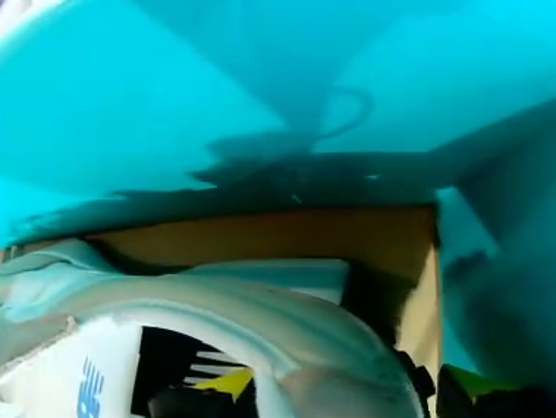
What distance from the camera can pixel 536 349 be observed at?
5.7 centimetres

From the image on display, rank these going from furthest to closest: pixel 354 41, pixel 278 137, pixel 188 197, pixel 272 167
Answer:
pixel 188 197, pixel 272 167, pixel 278 137, pixel 354 41

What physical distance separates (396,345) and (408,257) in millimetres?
46

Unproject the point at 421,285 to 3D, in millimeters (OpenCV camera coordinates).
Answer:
(71, 37, 137)

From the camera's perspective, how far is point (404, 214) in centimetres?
14.5

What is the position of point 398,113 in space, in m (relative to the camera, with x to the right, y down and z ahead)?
(0.027, -0.024, 0.068)

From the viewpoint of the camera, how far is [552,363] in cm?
4.9

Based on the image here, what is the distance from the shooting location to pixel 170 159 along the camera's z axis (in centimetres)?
9.3

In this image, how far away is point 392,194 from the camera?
0.13m

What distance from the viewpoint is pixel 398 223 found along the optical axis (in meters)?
0.14

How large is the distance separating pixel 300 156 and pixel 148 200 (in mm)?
74

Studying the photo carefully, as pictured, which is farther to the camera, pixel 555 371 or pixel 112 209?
pixel 112 209

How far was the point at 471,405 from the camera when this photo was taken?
58mm

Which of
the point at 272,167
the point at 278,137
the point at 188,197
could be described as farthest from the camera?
the point at 188,197

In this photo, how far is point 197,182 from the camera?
11.4 centimetres

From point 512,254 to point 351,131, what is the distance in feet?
0.21

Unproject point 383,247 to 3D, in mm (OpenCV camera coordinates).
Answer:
(52, 18, 144)

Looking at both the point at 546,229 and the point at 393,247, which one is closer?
the point at 546,229

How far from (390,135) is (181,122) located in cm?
5.5

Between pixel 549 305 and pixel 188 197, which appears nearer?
pixel 549 305

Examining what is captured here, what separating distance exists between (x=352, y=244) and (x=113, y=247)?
5.64 inches

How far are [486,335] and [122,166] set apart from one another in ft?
0.47

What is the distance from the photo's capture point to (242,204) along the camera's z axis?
144mm
